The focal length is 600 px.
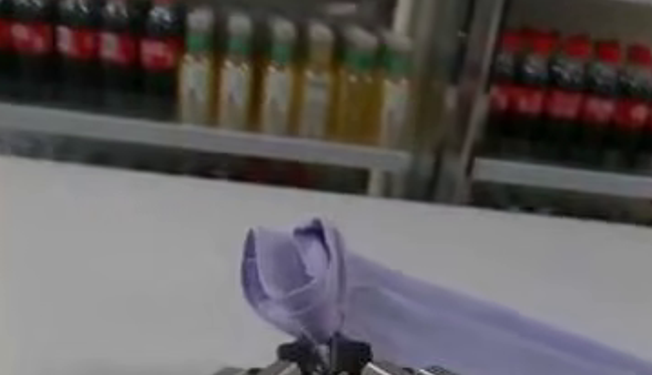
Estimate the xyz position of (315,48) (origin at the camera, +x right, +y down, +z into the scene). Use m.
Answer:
(-0.020, -0.248, 1.083)

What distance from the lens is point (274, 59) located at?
1074 millimetres

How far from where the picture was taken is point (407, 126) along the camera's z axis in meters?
1.124

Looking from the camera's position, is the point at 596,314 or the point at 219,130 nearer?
the point at 596,314

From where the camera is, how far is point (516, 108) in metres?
1.163

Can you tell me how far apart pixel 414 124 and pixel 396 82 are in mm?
83

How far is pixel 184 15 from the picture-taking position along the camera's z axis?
1.049m

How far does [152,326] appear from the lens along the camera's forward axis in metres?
0.319

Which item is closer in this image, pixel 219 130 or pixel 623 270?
pixel 623 270

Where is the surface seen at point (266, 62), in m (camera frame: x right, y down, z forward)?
(-0.109, -0.224, 1.089)

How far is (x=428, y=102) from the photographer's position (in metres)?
1.091

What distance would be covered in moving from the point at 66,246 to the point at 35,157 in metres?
0.926

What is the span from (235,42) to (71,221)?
2.268ft

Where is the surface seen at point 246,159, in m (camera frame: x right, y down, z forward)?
(-0.173, -0.060, 1.293)

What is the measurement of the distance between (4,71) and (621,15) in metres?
1.367

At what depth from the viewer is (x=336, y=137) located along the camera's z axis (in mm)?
1132

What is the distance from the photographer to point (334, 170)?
134.3 cm

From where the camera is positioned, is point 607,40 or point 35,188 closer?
point 35,188

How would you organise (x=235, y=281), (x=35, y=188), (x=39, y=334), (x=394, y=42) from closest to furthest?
(x=39, y=334)
(x=235, y=281)
(x=35, y=188)
(x=394, y=42)

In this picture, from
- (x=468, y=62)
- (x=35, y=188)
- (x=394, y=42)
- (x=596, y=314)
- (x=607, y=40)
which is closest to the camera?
(x=596, y=314)

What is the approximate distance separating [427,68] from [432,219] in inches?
23.66

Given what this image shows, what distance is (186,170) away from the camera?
1.292 metres

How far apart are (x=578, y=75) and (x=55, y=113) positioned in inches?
37.61
